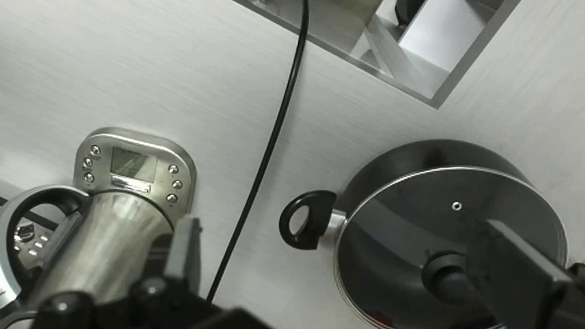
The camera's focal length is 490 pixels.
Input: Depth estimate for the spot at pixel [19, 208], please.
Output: 55.0 cm
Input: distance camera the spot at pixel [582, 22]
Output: 56.9 cm
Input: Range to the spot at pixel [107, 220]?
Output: 62.0 cm
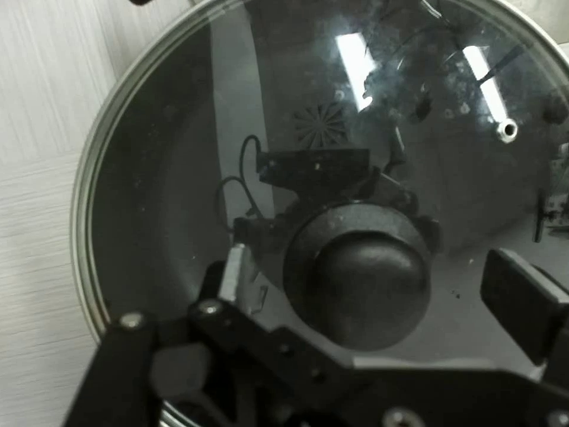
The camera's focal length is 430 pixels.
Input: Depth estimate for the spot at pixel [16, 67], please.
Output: 29.2 cm
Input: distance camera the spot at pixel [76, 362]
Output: 33.4 cm
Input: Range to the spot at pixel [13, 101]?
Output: 29.7 cm
